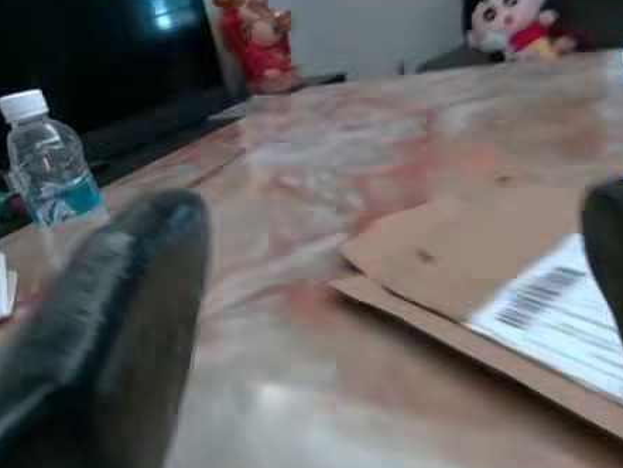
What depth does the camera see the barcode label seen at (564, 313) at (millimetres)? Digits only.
217
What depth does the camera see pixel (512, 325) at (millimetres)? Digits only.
218
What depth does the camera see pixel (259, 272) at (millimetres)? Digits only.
330
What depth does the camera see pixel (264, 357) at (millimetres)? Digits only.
247
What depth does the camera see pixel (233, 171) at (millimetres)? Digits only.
558
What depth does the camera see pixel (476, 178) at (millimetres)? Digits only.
411
